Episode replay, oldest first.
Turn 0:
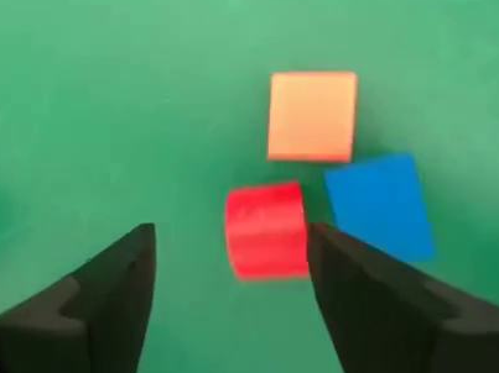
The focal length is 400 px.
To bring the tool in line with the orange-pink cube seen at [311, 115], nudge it right.
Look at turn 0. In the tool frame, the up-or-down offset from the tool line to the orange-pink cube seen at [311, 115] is 2.3 centimetres up.
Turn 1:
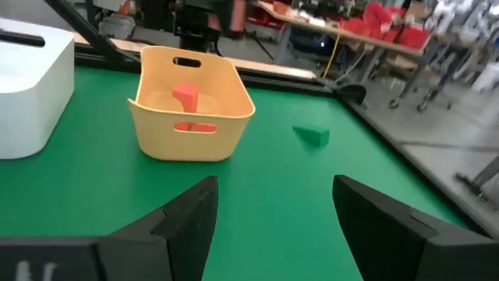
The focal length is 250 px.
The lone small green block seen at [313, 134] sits 33.0 centimetres from the gripper's fingertips.
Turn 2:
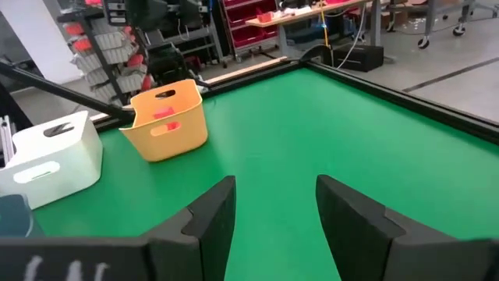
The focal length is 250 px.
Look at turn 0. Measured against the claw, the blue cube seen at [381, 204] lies right.
